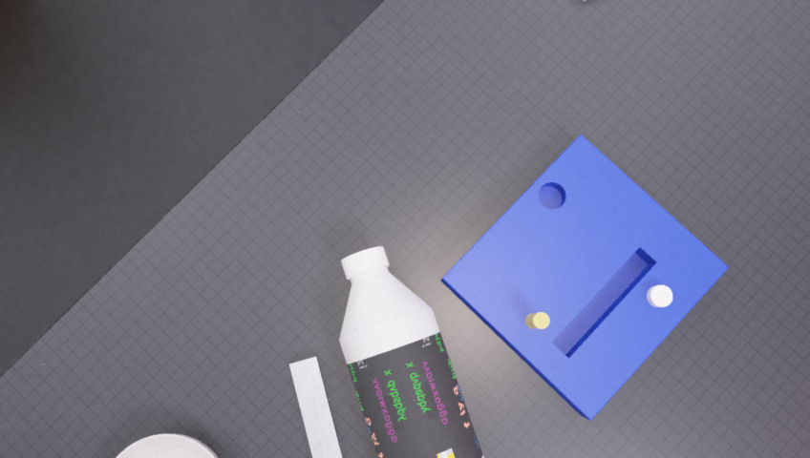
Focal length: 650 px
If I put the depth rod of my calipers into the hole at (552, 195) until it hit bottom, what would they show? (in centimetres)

1.3 centimeters

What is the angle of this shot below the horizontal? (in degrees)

81°

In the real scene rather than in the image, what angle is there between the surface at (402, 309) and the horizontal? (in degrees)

41°

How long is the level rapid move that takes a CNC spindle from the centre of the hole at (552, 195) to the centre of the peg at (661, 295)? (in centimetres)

9.8 centimeters

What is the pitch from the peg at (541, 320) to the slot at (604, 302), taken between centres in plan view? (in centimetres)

5.1 centimeters

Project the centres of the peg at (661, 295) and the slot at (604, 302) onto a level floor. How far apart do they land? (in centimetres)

3.6 centimeters

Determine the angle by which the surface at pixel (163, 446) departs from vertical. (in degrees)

46°

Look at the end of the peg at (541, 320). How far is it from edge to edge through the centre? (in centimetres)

1.0 centimeters

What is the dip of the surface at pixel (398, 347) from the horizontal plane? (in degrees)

7°

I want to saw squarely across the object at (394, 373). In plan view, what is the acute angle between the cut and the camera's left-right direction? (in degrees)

18°

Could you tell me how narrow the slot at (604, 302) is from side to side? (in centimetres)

1.5 centimeters

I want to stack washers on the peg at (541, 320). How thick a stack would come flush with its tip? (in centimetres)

2.9 centimeters

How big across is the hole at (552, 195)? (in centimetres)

1.9 centimeters

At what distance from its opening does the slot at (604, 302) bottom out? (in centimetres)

1.7 centimeters

